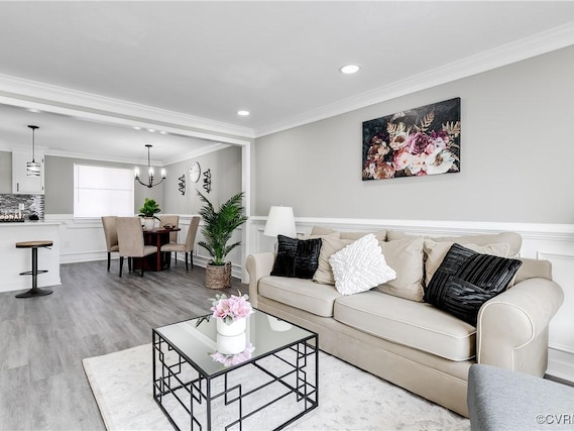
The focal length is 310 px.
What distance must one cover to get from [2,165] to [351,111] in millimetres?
6545

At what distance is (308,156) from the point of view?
13.0ft

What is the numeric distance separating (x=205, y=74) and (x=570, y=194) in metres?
2.94

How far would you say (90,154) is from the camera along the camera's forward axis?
21.8 ft

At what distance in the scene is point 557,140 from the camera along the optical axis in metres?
2.22

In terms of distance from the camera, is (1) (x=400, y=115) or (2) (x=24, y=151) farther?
(2) (x=24, y=151)

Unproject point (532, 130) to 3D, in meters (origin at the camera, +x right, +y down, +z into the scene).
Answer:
(1.76, -0.61, 2.32)

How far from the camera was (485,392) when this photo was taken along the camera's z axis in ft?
3.51

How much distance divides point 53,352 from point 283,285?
190cm

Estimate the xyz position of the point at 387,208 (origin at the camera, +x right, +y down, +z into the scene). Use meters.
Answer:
(1.00, -0.07, 3.16)

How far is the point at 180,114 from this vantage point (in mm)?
3937

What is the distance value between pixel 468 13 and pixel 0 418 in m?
3.58

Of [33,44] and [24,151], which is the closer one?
[33,44]

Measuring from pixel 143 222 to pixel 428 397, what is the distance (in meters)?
5.44

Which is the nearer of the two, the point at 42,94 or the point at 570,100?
the point at 570,100

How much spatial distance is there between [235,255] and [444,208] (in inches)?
138

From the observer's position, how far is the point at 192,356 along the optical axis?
157 centimetres

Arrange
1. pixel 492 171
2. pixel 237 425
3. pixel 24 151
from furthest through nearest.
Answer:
1. pixel 24 151
2. pixel 492 171
3. pixel 237 425

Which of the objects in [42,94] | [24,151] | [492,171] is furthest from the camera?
[24,151]

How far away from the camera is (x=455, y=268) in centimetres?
205

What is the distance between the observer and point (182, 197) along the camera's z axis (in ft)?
22.7

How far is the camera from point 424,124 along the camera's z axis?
286 centimetres

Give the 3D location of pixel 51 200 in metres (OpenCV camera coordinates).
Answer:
(-4.88, -0.31, 6.31)
